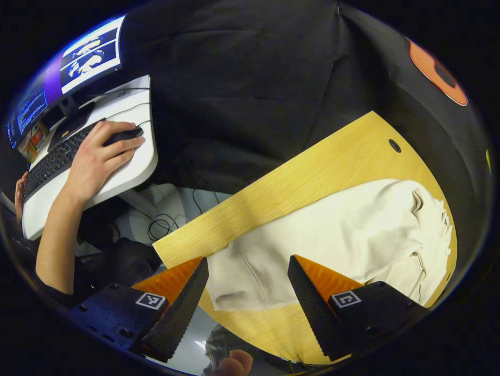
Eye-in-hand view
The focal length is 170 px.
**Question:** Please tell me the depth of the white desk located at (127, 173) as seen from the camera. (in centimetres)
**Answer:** 20.0 centimetres

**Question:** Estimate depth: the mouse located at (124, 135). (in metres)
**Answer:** 0.207 metres

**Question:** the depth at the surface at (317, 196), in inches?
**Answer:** 9.3 inches

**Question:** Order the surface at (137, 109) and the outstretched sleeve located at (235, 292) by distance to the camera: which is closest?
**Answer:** the outstretched sleeve located at (235, 292)

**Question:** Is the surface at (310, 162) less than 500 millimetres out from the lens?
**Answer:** yep

